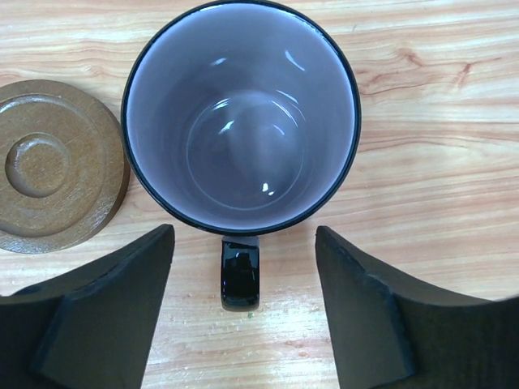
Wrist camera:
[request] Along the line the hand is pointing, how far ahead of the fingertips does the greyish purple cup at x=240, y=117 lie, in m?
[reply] ~0.077 m
